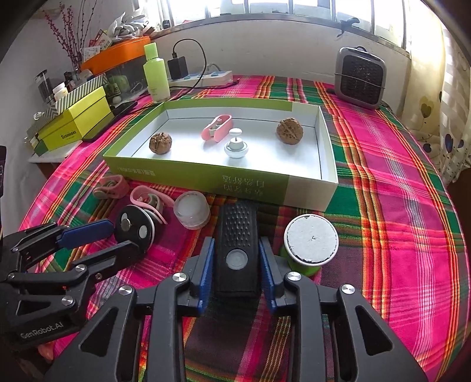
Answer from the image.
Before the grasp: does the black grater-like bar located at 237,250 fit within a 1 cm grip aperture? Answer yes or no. No
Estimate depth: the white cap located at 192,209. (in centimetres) 13.3 cm
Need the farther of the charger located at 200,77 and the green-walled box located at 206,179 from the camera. The charger
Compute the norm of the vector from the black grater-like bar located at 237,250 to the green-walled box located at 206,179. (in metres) 0.068 m
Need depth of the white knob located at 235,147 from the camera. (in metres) 0.180 m
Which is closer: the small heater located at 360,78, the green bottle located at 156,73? The small heater
